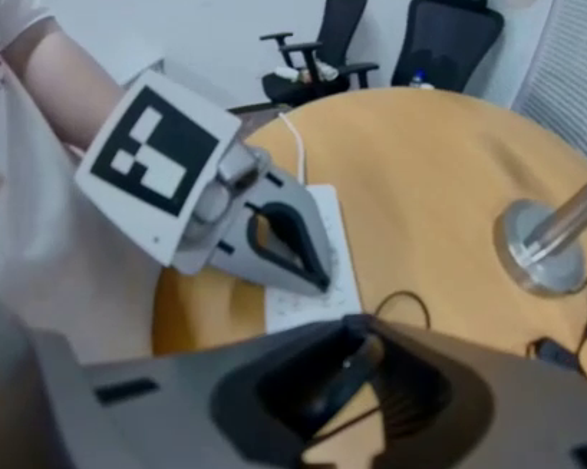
depth from camera for the point at (158, 205)
Answer in a sentence.

Along the camera's viewing axis, the point at (158, 205) is 0.110 m out.

depth from camera for the point at (279, 283)
Answer in a sentence.

Along the camera's viewing axis, the point at (279, 283) is 0.180 m out.

depth from camera for the point at (538, 200)
Answer in a sentence.

Along the camera's viewing axis, the point at (538, 200) is 0.213 m out.

depth from camera for the point at (468, 283)
Answer in a sentence.

Along the camera's viewing axis, the point at (468, 283) is 0.195 m out.

depth from camera for the point at (330, 33)
Answer in a sentence.

Along the camera's viewing axis, the point at (330, 33) is 1.066 m out.

depth from camera for the point at (348, 280)
Answer in a sentence.

Along the camera's viewing axis, the point at (348, 280) is 0.208 m out.

What distance is the point at (467, 281) from the camera at? Answer in a sentence.

The distance from the camera to the point at (467, 281) comes out to 0.196 m.

For the log: distance between the point at (348, 280) and the point at (538, 200)? Answer in a sentence.

Measured in 3D, the distance from the point at (348, 280) to the point at (538, 200) is 0.372 m.

